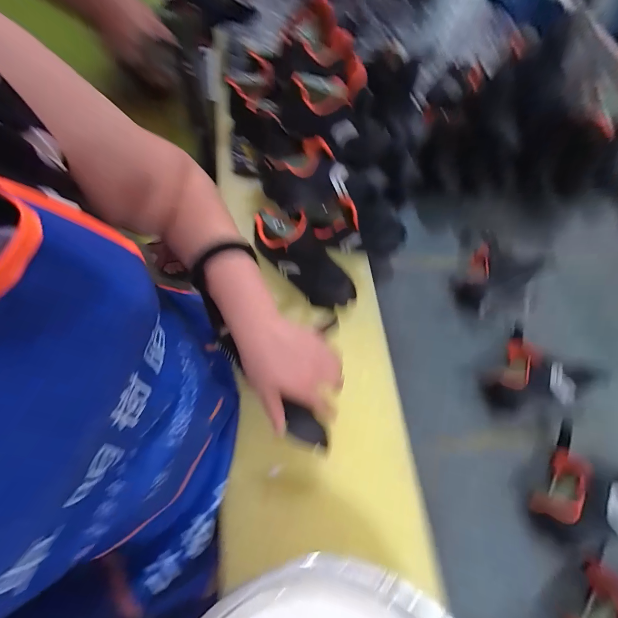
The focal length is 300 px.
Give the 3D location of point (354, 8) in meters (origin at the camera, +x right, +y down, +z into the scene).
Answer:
(0.135, -0.890, 0.887)

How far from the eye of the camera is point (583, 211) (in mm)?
854

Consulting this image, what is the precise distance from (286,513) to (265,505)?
2.9 cm

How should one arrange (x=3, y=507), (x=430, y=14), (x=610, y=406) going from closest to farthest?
(x=3, y=507), (x=610, y=406), (x=430, y=14)

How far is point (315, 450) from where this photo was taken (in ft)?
1.302

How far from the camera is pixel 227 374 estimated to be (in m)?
0.421

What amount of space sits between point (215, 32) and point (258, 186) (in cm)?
36.7

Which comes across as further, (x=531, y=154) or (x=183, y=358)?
(x=531, y=154)

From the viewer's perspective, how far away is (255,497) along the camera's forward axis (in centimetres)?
39.5

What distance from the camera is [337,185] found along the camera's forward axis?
46.0 centimetres

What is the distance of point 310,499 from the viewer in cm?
38.2

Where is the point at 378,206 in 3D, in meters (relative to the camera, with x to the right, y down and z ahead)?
(0.122, -0.178, 0.523)

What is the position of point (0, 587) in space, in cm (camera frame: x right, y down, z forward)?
(-17.8, 16.0, 17.2)

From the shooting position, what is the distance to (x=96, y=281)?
0.194m

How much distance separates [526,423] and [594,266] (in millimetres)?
772

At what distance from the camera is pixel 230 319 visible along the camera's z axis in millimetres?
328

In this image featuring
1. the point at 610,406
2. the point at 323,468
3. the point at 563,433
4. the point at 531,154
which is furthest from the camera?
the point at 610,406

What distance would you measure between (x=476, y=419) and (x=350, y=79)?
607 millimetres

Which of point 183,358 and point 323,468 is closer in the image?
point 183,358

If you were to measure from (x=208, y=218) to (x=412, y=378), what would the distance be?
480 mm

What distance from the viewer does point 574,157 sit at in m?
0.719

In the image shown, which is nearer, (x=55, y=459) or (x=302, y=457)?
(x=55, y=459)

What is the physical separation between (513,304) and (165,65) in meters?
0.784
